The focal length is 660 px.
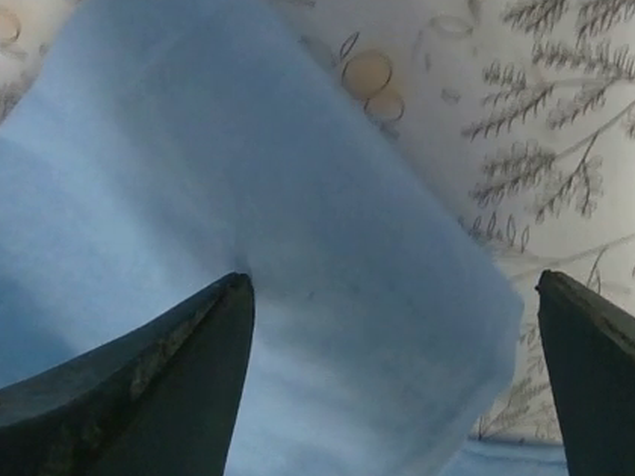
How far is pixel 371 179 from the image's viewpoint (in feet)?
0.48

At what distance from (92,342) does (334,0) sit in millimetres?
106

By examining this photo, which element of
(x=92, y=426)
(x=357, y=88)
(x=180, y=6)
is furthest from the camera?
(x=357, y=88)

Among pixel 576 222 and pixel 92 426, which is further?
pixel 576 222

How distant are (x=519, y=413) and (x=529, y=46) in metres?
0.13

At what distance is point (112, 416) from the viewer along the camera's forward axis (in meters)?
0.08

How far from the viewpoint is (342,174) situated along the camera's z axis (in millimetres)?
147

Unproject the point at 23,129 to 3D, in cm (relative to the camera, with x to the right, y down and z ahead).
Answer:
(-6.9, -2.6, 16.3)

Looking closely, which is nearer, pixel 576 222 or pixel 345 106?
pixel 345 106

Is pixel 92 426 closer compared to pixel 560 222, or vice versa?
pixel 92 426

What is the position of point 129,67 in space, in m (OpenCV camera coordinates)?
(-0.041, -0.038, 0.147)

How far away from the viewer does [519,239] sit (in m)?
0.18

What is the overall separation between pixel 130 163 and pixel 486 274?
88 mm

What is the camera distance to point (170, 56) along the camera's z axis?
0.477 feet

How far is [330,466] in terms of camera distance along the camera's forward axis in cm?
17.5

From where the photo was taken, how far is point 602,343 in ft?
0.31

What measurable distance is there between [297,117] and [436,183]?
0.05 metres

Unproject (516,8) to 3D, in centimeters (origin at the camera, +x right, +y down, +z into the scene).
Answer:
(4.7, -5.4, 14.7)

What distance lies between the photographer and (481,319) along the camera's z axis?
6.17 inches

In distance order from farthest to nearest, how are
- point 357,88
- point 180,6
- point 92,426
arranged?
1. point 357,88
2. point 180,6
3. point 92,426

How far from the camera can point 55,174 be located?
0.537ft

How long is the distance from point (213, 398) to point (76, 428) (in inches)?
1.86
